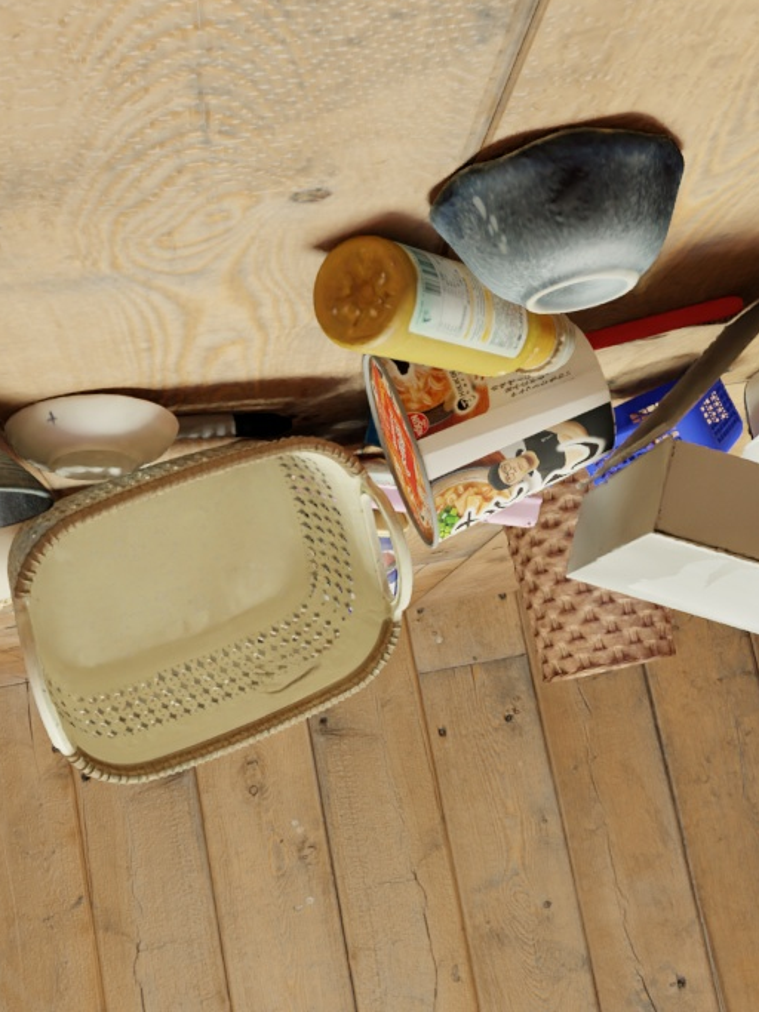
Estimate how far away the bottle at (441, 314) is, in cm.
68.5
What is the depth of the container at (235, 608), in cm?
87.3
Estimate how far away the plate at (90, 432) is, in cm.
82.7
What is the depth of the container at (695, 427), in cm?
103.4
